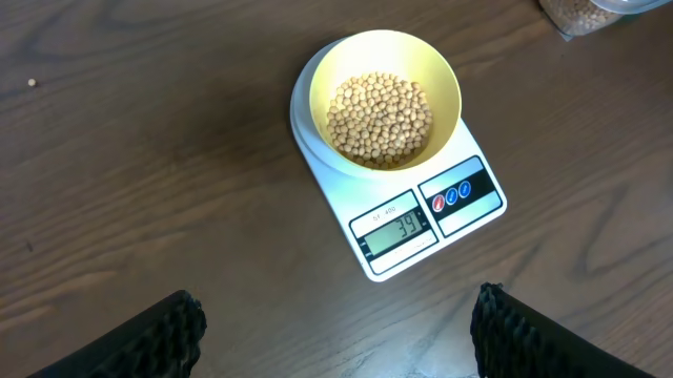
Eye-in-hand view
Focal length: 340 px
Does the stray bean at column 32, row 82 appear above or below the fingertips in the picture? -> Above
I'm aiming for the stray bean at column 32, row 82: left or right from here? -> Left
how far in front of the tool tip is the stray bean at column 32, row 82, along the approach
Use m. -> 0.285 metres
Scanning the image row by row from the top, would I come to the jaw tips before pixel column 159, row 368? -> Yes
